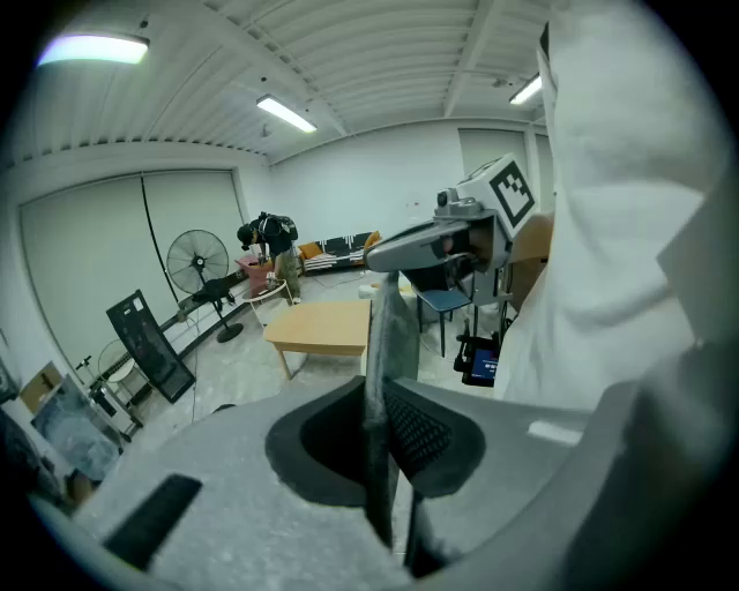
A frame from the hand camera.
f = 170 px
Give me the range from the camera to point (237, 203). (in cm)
285.8 cm
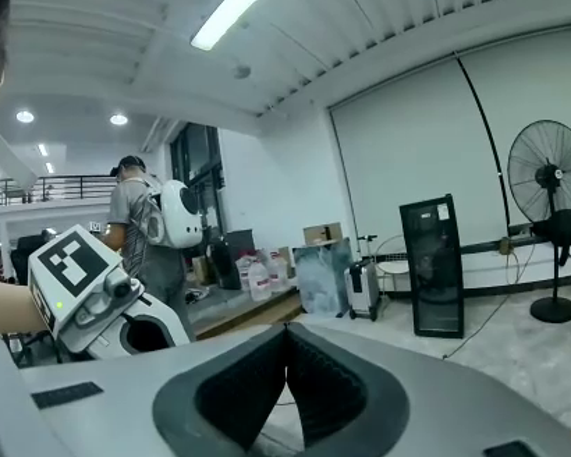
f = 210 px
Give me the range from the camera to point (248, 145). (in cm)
372.0 cm
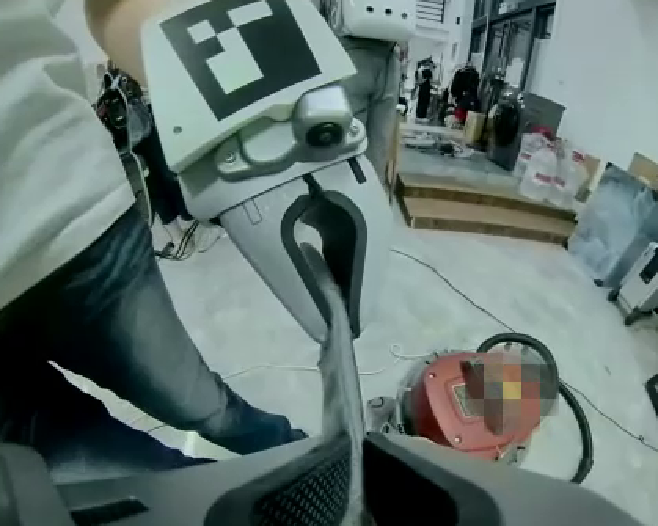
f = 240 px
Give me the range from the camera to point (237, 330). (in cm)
106.1 cm
